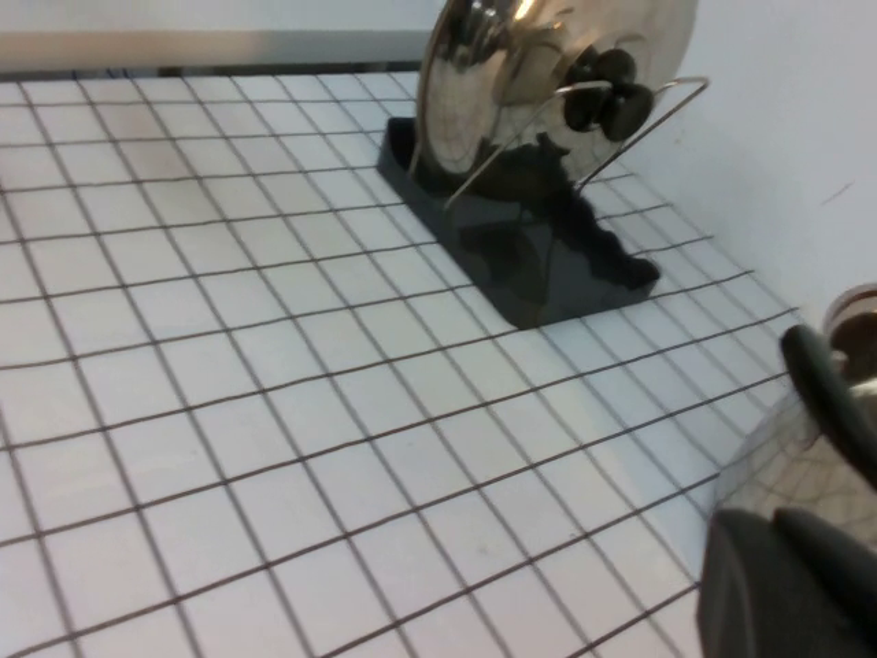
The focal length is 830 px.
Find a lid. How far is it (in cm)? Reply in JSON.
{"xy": [500, 55], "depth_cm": 49.1}
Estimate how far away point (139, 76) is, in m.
0.717
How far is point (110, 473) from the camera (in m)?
0.374
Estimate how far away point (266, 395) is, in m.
0.438
